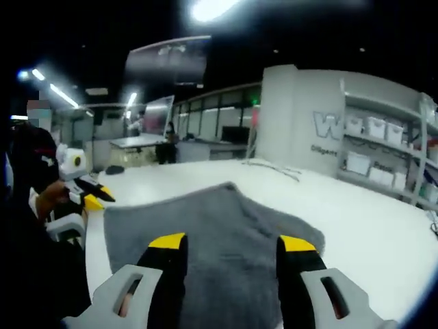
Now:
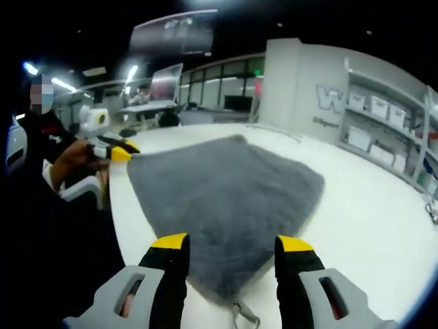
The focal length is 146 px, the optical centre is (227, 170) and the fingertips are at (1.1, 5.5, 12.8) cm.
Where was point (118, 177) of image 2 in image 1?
[93, 232]
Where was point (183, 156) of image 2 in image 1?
[163, 214]
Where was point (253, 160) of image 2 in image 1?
[242, 219]
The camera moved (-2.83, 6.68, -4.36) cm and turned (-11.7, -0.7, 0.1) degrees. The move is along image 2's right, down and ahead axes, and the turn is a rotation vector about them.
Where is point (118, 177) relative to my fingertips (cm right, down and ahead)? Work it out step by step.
Match in image 1: (93, 232)
Lens distortion: too large to triangulate
Depth ≈ 23.7 cm
Right of the camera ≈ -22.6 cm
Down from the camera ≈ 1.5 cm
From the fingertips = (right, down, depth) − fingertips = (-22.6, 1.5, 23.7) − (1.1, 5.5, 12.8) = (-23.7, -4.0, 10.9) cm
Between the fingers? no
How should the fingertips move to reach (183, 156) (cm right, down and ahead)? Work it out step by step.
Match in image 1: (163, 214)
Lens distortion: too large to triangulate
Depth ≈ 33.5 cm
Right of the camera ≈ -10.7 cm
Down from the camera ≈ -3.3 cm
From the fingertips = (right, down, depth) − fingertips = (-10.7, -3.3, 33.5) − (1.1, 5.5, 12.8) = (-11.8, -8.8, 20.7) cm
Between the fingers? no
